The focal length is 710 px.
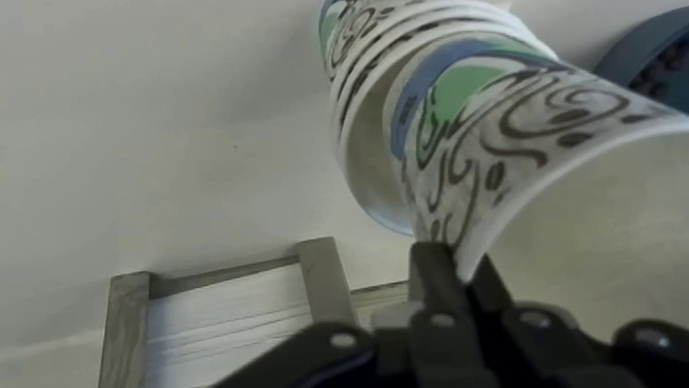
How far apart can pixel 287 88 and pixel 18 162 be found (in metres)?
0.15

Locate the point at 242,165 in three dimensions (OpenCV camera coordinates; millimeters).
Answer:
(-59, -16, 411)

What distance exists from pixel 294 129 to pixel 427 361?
0.30 metres

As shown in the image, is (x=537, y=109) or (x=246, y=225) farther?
(x=246, y=225)

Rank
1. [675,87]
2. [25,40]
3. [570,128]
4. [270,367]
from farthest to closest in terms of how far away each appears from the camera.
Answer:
[675,87]
[25,40]
[570,128]
[270,367]

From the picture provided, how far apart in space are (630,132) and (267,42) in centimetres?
26.0

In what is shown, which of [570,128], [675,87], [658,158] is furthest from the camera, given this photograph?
[675,87]

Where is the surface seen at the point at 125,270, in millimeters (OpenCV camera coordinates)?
(-135, 48, 437)

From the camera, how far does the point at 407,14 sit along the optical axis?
0.838 feet

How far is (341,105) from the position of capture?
0.26 meters

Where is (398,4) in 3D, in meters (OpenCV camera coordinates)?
(0.020, -0.071, 0.269)

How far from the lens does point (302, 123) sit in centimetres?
40.3

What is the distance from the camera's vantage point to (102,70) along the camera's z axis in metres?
0.36

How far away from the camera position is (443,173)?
172 millimetres

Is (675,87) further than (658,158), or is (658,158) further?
(675,87)

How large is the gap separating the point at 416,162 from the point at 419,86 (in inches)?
1.21

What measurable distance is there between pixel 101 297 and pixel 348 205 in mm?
166

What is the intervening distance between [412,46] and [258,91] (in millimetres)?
167

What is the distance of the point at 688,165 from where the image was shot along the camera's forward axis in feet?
0.58

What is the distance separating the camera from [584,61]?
0.42 m

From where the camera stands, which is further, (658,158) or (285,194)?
(285,194)

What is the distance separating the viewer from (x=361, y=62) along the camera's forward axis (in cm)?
25.4

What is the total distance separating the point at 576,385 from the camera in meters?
0.10
